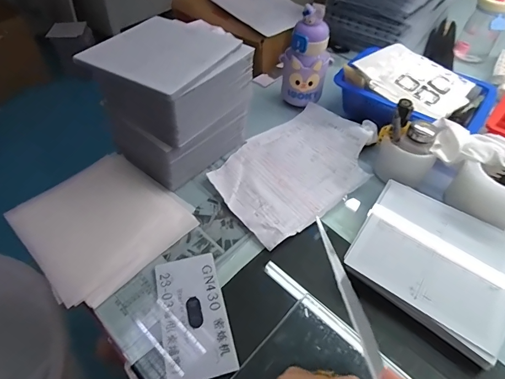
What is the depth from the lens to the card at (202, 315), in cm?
43.8
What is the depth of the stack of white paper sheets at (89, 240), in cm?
53.5
